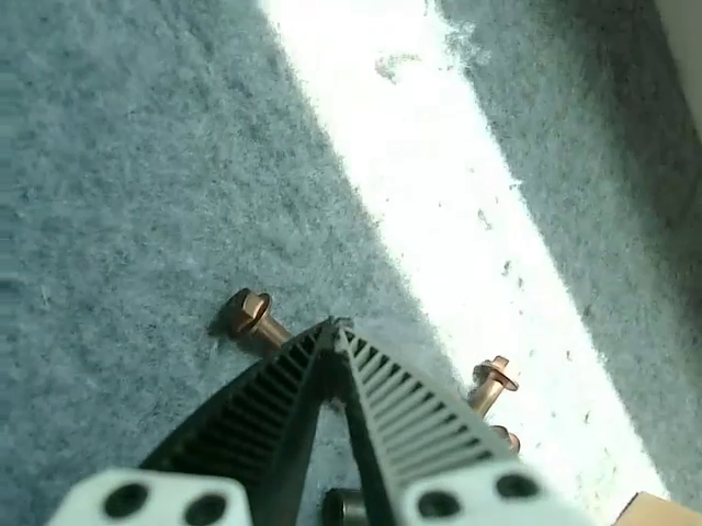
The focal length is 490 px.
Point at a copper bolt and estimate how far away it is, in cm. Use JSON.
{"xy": [252, 320], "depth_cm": 17.5}
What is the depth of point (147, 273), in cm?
17.1
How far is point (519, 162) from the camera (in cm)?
26.6
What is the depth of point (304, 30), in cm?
20.0
